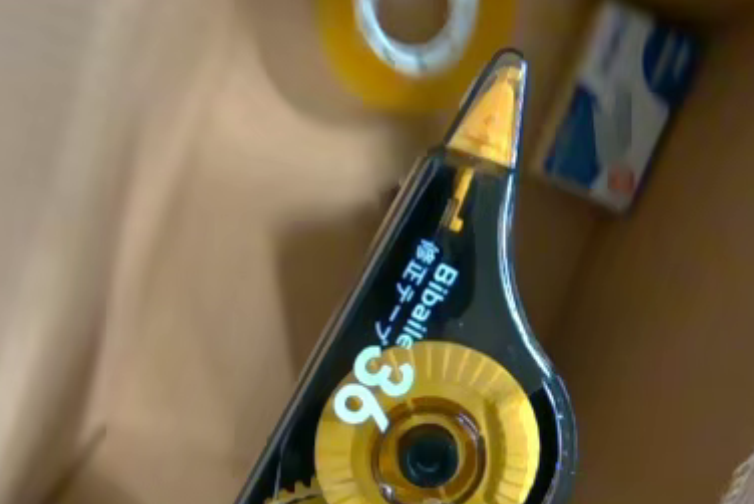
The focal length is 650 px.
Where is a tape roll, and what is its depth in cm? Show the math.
Pixel: (410, 77)
Opposite edges: (321, 38), (510, 38)
Size in the image = 510 - 321 = 189 px
True size: about 5.4 cm
Depth = focal length * true size / size in the image = 650 * 5.4 / 189 = 18.6 cm
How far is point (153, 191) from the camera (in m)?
0.196
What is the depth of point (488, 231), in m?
0.088
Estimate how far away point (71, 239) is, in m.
0.197
